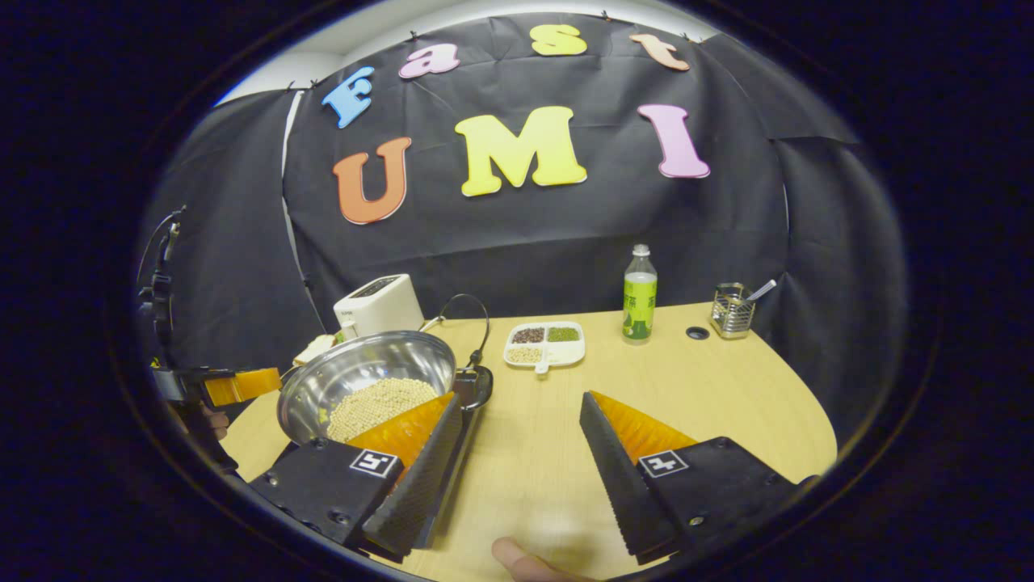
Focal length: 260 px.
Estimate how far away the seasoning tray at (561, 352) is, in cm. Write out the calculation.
Real span ≈ 16.0 cm
Edges: (504, 349), (584, 345)
Span in the image = √((584 − 504)² + (349 − 345)²) = 80 px
Depth = focal length × real span ÷ span in the image = 260 × 16.0 ÷ 80 = 52.0 cm
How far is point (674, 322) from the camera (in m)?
0.528
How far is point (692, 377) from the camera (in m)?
0.348
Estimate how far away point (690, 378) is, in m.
0.349
